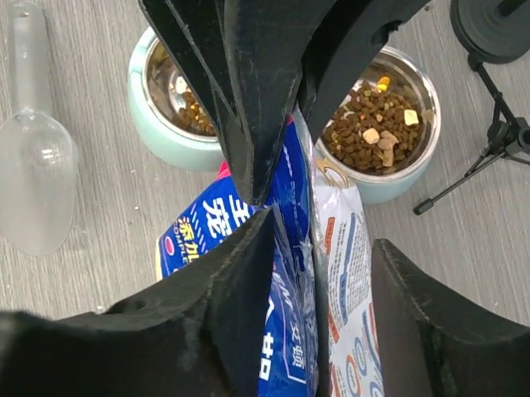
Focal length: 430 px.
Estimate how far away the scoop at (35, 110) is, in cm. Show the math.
Physical size ~ 22.8 cm
Edges: (35, 5), (35, 255)
Apparent size = 255 - 5 = 250 px
Distance from the camera = focal length * physical size / apparent size = 430 * 22.8 / 250 = 39.2 cm
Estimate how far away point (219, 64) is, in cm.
12.4
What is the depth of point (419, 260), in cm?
45.9
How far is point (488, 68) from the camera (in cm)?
49.9
